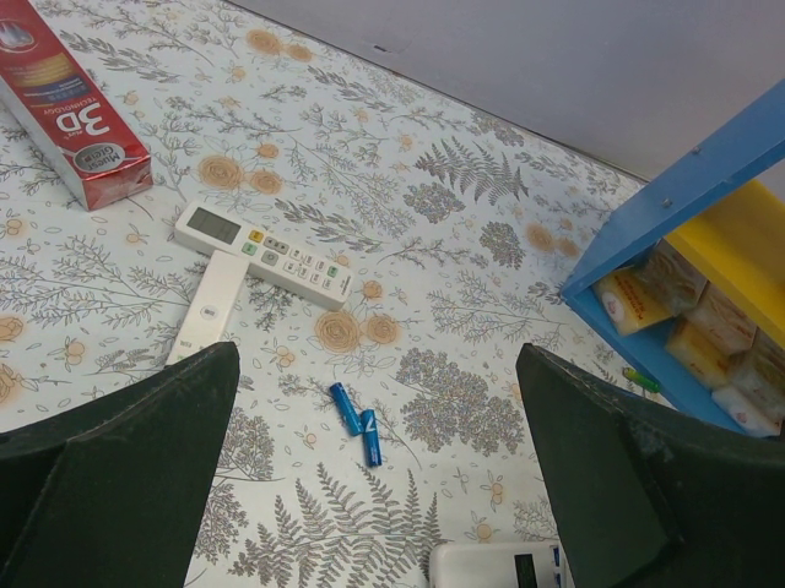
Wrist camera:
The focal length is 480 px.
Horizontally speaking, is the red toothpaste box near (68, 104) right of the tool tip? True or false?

false

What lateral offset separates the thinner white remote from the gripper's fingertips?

Close to 9.6 cm left.

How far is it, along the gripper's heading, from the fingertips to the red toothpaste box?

Close to 26.6 cm.

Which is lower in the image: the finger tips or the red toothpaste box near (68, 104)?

The finger tips are lower in the image.

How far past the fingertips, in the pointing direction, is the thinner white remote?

Approx. 19.4 cm.

